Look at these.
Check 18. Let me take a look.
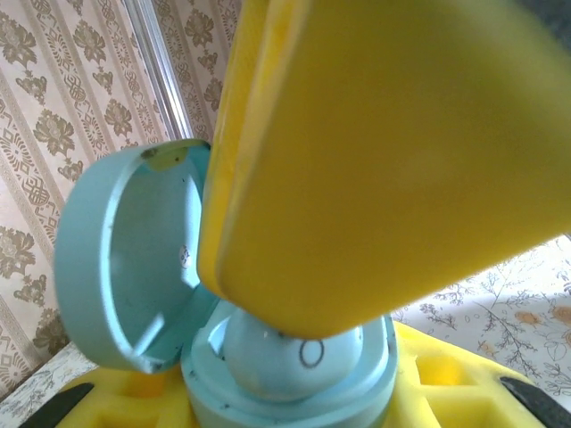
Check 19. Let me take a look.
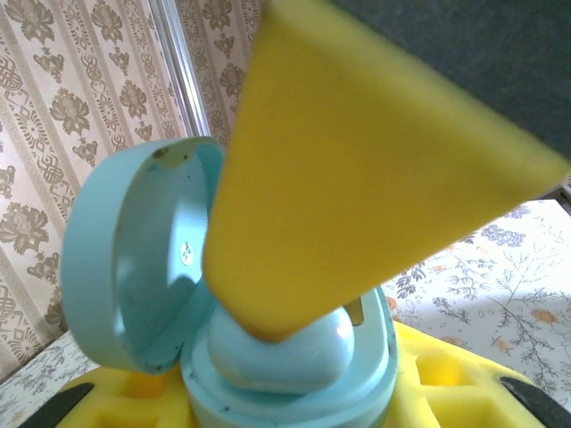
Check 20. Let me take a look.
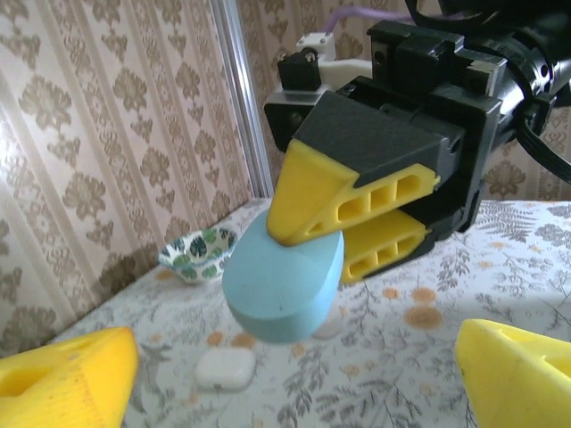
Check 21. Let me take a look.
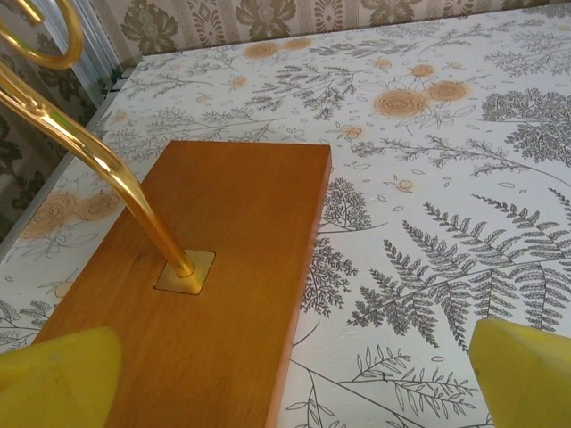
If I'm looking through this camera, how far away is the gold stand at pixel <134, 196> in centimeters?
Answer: 13.7 cm
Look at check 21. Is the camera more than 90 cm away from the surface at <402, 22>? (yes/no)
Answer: no
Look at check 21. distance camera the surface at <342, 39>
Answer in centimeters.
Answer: 37.4 cm
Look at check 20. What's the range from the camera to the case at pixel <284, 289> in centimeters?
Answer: 11.9 cm
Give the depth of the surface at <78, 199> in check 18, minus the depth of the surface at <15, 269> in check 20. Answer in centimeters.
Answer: -38.7 cm
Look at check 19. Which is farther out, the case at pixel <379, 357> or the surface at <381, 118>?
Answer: the case at pixel <379, 357>
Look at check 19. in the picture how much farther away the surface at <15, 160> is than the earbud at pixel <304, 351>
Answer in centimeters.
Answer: 41.7 cm
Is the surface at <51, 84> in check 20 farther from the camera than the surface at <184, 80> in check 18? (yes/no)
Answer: no
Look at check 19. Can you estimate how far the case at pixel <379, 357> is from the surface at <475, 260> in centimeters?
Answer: 47.8 cm
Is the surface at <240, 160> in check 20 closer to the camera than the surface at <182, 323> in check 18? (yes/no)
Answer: no
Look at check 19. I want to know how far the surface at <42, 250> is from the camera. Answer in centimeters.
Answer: 49.7 cm
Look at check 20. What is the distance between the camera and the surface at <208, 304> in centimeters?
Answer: 48.0 cm
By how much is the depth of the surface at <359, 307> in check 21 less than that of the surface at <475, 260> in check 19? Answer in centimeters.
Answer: 30.2 cm
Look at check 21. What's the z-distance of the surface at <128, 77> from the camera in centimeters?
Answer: 41.9 cm
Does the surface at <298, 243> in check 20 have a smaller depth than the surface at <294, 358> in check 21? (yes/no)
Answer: yes
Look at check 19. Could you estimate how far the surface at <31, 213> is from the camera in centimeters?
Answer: 48.6 cm
